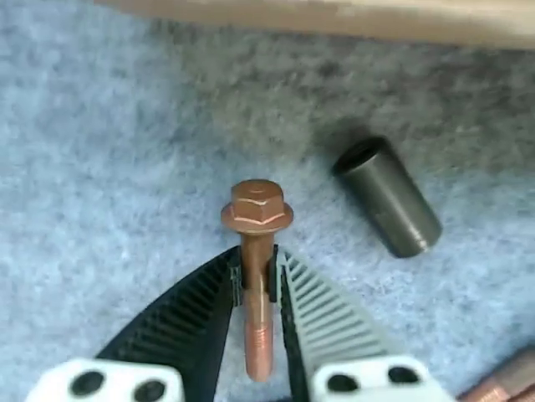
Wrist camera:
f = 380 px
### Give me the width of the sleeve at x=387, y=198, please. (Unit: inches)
0.6in.

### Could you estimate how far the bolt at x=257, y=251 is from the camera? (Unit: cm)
11.0cm.

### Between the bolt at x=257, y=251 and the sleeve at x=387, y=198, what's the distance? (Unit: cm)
4.0cm.

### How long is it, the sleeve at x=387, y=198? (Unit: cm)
3.6cm.

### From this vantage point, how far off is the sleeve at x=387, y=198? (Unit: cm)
10.3cm.

